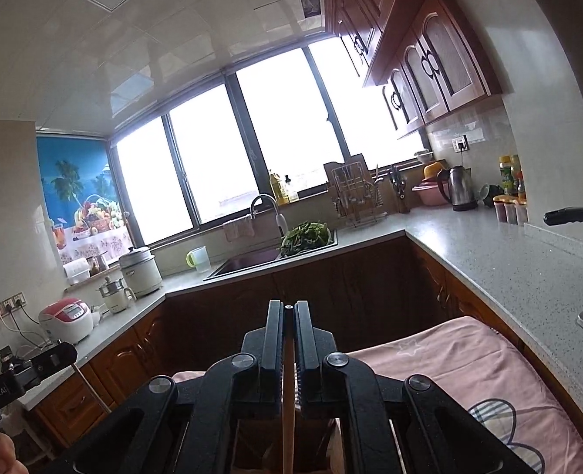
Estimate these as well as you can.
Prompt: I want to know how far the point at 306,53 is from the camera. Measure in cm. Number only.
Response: 179

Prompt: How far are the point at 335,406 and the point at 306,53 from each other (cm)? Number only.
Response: 231

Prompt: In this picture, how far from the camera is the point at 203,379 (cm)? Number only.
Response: 7

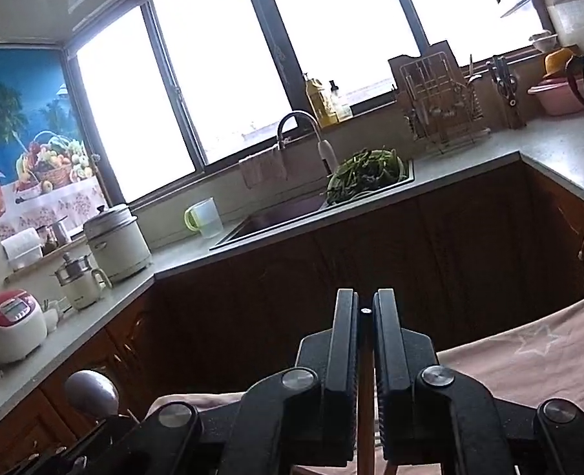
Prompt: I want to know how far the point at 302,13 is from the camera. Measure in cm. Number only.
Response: 179

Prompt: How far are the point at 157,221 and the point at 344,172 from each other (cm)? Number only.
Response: 120

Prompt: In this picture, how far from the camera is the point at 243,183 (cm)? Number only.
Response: 193

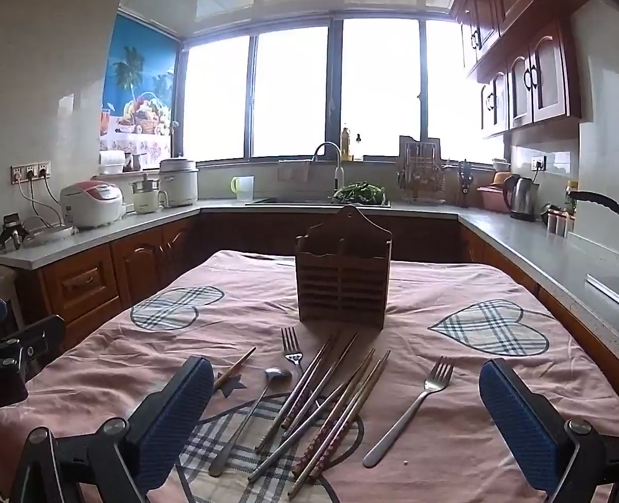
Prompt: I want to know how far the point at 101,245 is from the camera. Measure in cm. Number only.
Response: 109

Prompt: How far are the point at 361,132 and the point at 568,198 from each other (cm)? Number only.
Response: 150

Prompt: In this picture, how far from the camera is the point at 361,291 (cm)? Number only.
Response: 49

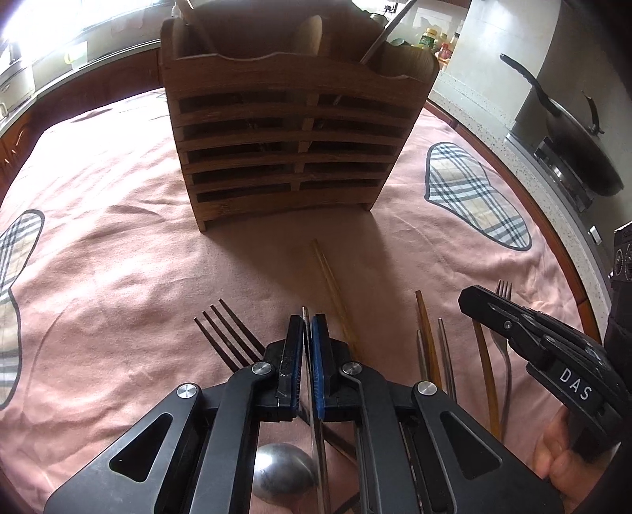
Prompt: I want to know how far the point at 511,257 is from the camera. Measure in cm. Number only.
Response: 20

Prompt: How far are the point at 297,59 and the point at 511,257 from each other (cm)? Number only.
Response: 27

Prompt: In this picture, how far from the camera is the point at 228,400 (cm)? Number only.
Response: 6

